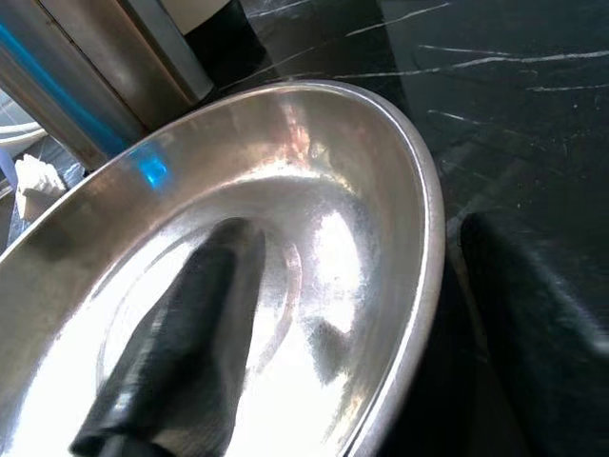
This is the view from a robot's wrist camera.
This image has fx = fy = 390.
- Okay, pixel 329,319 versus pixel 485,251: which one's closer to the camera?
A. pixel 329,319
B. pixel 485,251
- B. pixel 485,251
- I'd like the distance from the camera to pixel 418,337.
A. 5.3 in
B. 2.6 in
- B. 2.6 in
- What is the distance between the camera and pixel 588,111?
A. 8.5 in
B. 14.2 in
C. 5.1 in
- C. 5.1 in
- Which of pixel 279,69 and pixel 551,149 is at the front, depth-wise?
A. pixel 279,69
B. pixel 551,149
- B. pixel 551,149
